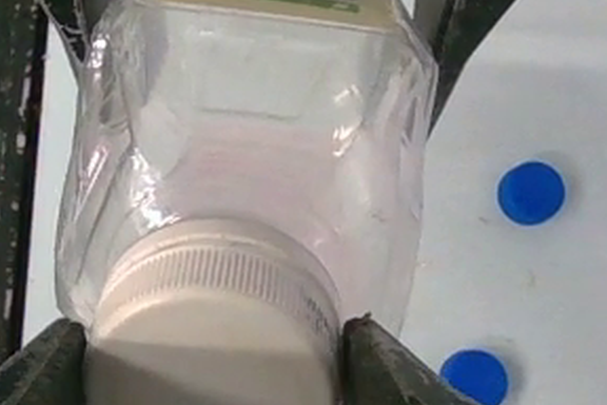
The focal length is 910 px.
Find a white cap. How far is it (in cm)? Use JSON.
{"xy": [211, 353], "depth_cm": 13.3}
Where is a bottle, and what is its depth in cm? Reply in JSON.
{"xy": [256, 76], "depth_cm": 17.3}
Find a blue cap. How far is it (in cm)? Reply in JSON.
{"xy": [534, 193], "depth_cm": 44.0}
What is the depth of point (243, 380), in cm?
13.4
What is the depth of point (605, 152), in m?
0.46
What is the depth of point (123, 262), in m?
0.14
